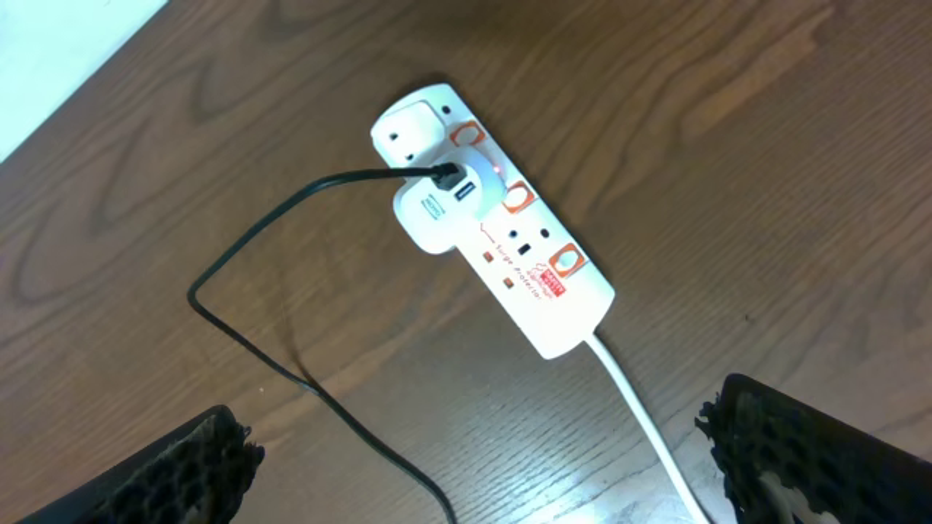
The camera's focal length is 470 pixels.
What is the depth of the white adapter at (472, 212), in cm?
32.2
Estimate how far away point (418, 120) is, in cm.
32.4
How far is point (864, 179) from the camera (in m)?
0.303
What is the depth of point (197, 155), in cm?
38.4
